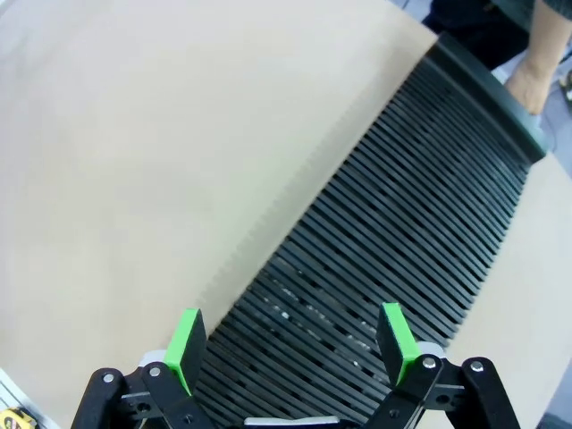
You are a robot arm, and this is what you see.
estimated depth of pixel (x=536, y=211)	29.9 centimetres
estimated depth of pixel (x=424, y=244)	25.3 centimetres
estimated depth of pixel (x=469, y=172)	27.3 centimetres
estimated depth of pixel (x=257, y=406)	21.3 centimetres
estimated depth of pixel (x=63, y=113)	24.8 centimetres
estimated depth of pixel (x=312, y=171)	27.1 centimetres
